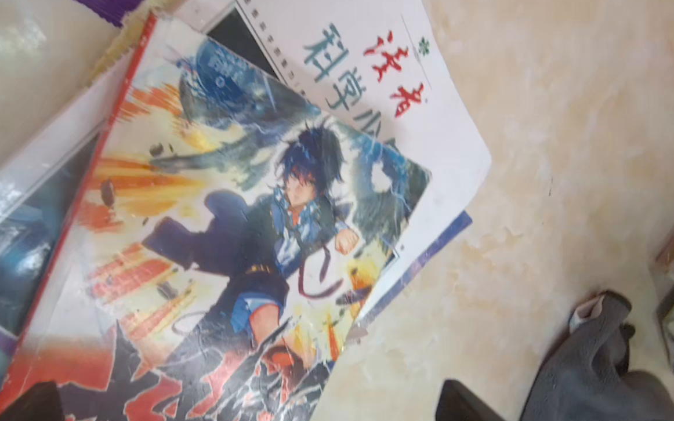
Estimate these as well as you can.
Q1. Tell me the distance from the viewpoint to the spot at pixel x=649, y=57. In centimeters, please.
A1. It's about 38.4 cm away.

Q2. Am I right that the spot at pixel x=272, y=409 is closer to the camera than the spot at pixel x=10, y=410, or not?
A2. No.

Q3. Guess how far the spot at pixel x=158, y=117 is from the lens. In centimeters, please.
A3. The spot at pixel x=158, y=117 sits about 13.2 cm away.

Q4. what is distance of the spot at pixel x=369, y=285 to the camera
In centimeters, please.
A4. It's roughly 20.8 cm from the lens.

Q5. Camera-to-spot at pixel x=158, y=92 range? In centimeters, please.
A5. The camera is 12.9 cm from the spot at pixel x=158, y=92.

